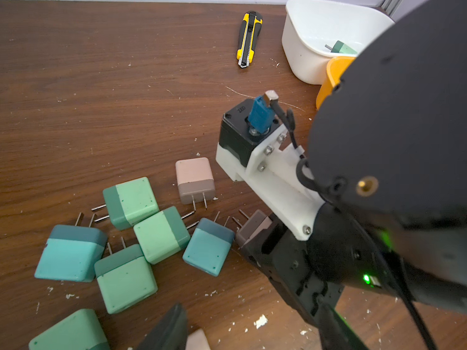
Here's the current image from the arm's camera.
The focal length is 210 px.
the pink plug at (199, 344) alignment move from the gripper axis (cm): left by 4, down by 10
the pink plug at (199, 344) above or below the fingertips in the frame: below
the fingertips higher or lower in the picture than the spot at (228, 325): higher
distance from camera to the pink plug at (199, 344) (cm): 18
